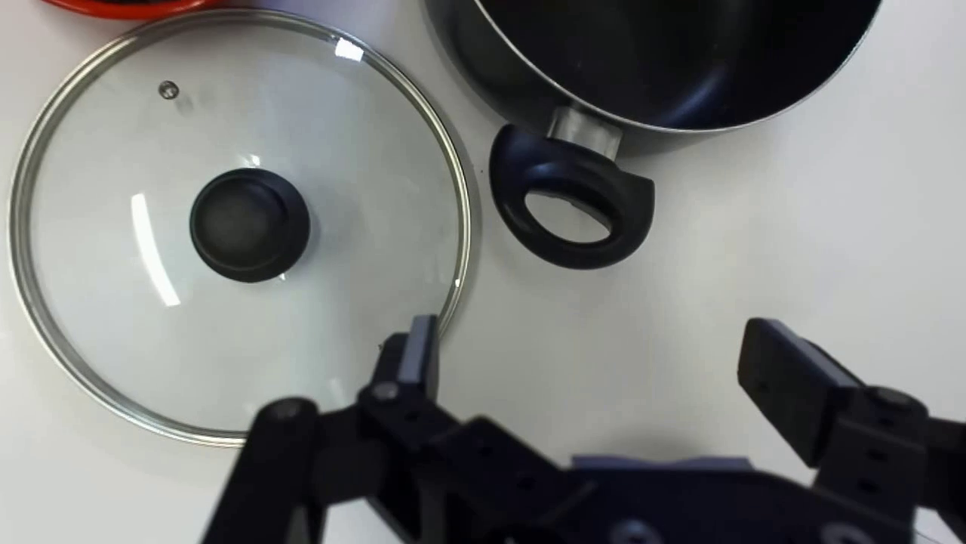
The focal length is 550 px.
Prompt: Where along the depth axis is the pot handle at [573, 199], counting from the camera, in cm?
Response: 25.9 centimeters

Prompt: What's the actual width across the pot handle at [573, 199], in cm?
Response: 7.6 centimeters

